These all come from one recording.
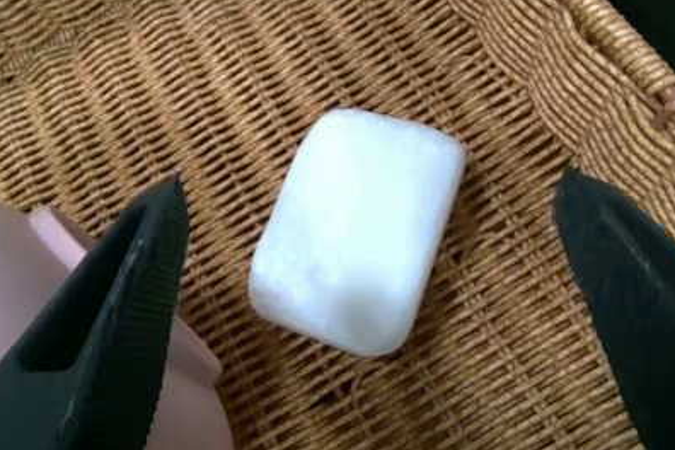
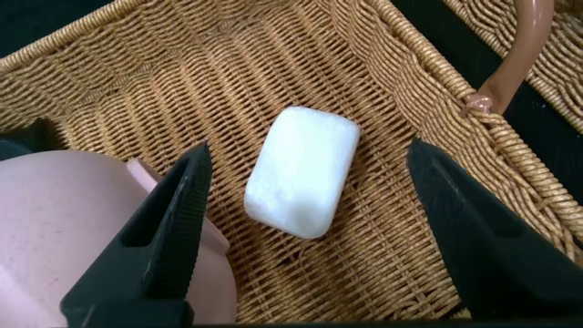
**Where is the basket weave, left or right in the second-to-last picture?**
left

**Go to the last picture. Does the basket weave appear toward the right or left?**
left

